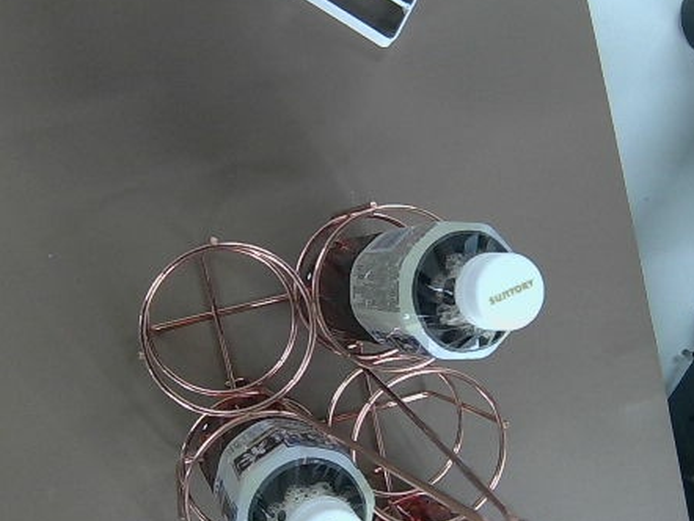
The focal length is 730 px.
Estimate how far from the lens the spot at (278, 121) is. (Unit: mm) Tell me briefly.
About 456 millimeters from the camera.

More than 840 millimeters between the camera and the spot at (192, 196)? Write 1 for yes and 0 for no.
0

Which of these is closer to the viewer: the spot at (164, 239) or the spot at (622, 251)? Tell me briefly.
the spot at (164, 239)

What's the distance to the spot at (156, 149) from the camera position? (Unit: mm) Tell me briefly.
437 millimeters.

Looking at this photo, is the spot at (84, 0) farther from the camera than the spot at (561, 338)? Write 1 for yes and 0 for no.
0

